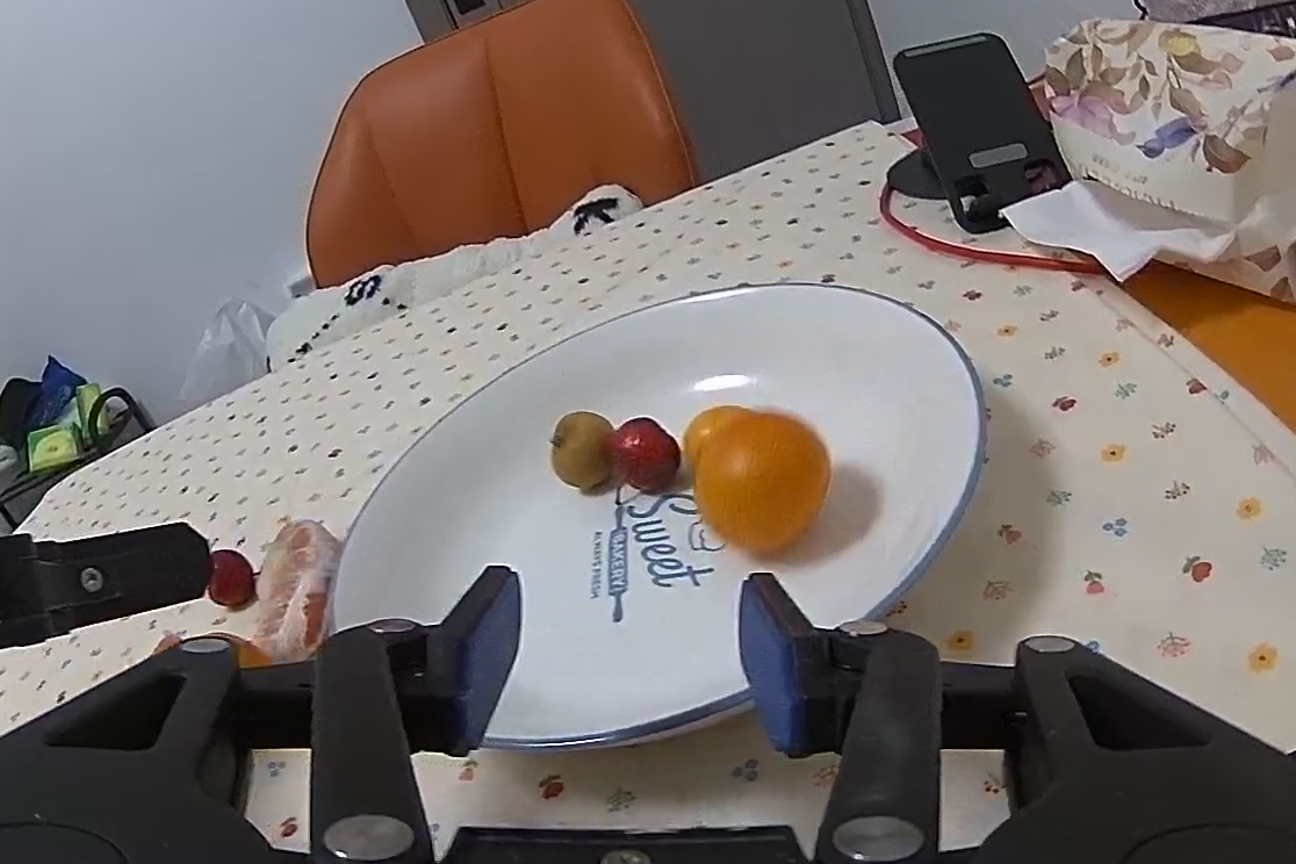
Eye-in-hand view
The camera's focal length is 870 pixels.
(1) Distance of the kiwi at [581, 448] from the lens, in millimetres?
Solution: approximately 303 millimetres
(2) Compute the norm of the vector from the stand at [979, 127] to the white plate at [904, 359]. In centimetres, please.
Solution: approximately 20.0 centimetres
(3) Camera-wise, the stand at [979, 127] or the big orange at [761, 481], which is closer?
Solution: the big orange
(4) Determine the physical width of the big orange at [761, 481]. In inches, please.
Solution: approximately 1.5 inches
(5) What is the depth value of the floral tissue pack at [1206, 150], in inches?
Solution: approximately 9.6 inches
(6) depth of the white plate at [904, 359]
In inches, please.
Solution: approximately 10.4 inches
